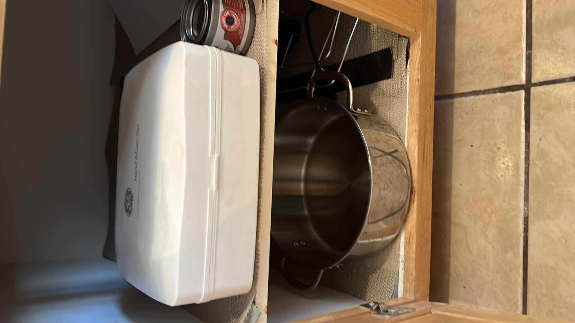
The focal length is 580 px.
Width-wise, the stainless steel pot at (335,184) comes in at 8.4 inches.
The overall length of the stainless steel pot at (335,184) works out to 13.1 inches.
The distance between the lens and the white plastic storage case at (189,175) is 25.4 inches.
Taking the white plastic storage case at (189,175) and the pot rim at (370,167) at their real sizes, the bigger is the white plastic storage case.
